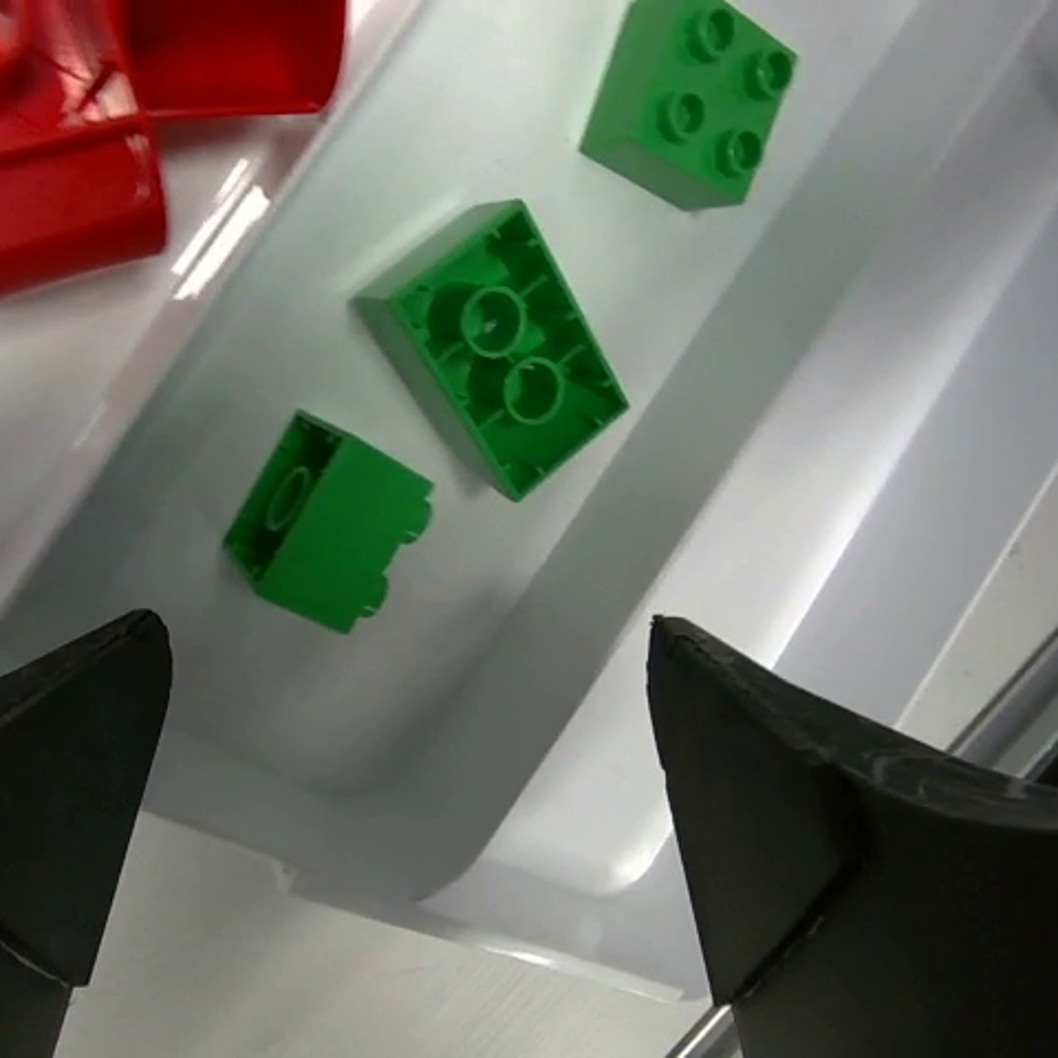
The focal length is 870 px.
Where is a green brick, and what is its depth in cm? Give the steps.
Location: (699, 78)
Opposite edges: (609, 70), (770, 130)
Apparent span = sqrt((770 - 609)^2 + (130 - 70)^2) = 172 px
Physical span: about 3.5 cm
Distance from the camera = focal length * physical span / apparent span = 870 * 3.5 / 172 = 17.7 cm
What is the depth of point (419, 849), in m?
0.186
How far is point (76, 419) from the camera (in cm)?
15.4
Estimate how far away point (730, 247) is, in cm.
20.4
